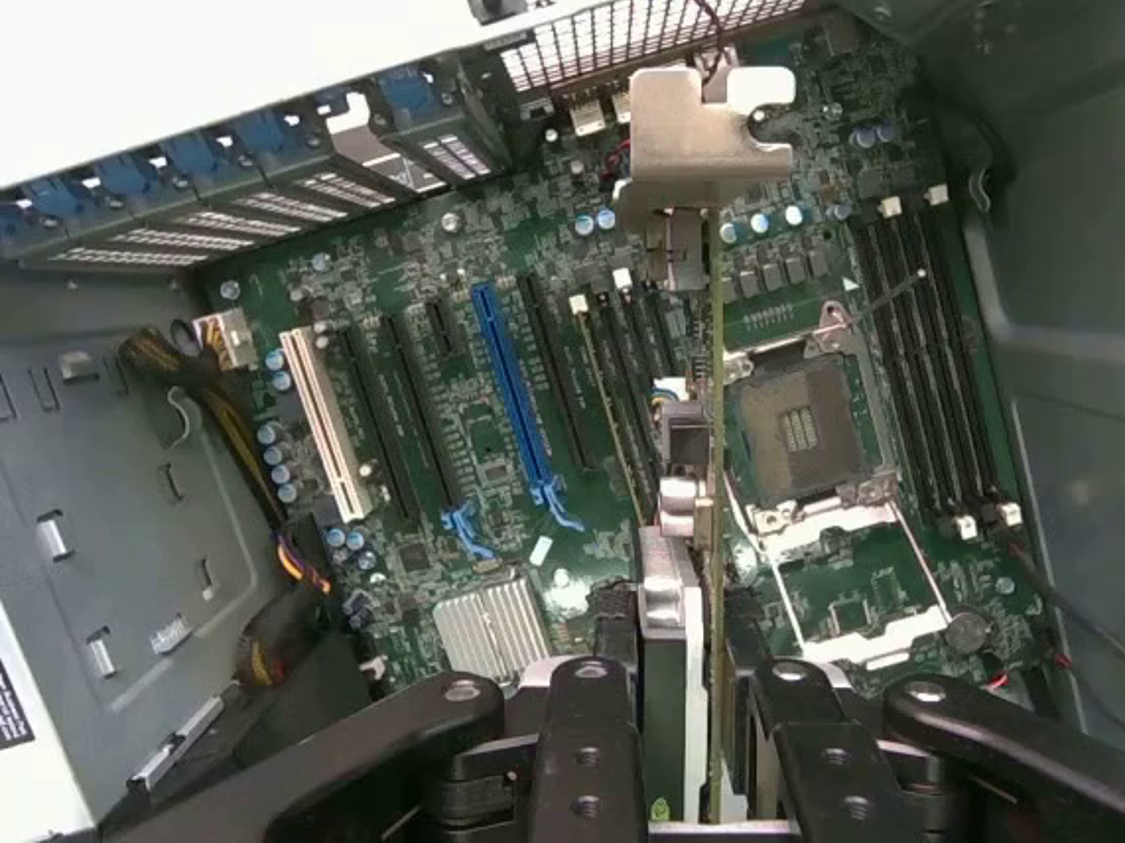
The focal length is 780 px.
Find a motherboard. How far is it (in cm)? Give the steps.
Location: (475, 355)
Edges: (291, 510), (982, 334)
Apparent size = √((982 − 291)² + (510 − 334)²) = 713 px
Real size ≈ 31.7 cm
Depth = focal length × real size / apparent size = 780 × 31.7 / 713 = 34.7 cm
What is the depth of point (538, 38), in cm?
23.9
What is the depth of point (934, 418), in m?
0.346
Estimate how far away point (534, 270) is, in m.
0.335
